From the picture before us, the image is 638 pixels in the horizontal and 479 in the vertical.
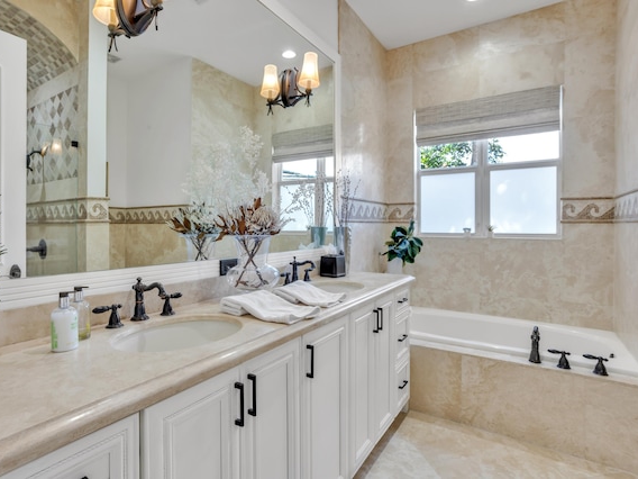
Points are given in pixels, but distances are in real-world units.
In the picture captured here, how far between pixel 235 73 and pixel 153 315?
1.26 meters

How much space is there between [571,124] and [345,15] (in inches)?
77.1

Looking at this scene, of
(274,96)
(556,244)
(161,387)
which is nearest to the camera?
(161,387)

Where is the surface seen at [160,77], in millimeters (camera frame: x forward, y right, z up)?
(1465, -654, 667)

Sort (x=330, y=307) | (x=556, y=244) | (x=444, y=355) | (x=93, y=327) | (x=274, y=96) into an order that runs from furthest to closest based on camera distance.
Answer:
(x=556, y=244) → (x=444, y=355) → (x=274, y=96) → (x=330, y=307) → (x=93, y=327)

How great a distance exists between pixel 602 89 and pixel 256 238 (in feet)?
9.51

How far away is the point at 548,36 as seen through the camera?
295cm

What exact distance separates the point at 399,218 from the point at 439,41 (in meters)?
1.67

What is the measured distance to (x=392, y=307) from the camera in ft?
6.95

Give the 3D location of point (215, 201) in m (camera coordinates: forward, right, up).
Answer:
(1.68, -0.49, 0.18)

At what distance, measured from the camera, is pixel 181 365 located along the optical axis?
0.86m

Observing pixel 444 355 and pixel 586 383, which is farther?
pixel 444 355

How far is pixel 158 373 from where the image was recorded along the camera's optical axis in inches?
32.1

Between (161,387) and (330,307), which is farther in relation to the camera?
(330,307)

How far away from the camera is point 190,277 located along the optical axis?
1.55 meters

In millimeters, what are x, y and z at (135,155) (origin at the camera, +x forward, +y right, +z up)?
(1368, -707, 322)

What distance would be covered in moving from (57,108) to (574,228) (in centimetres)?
337

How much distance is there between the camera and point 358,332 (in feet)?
5.61

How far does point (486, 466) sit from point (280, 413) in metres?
1.50

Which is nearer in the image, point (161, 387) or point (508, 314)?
point (161, 387)

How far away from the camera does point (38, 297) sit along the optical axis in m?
1.06

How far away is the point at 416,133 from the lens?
3499 millimetres

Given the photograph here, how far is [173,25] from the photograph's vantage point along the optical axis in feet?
4.98
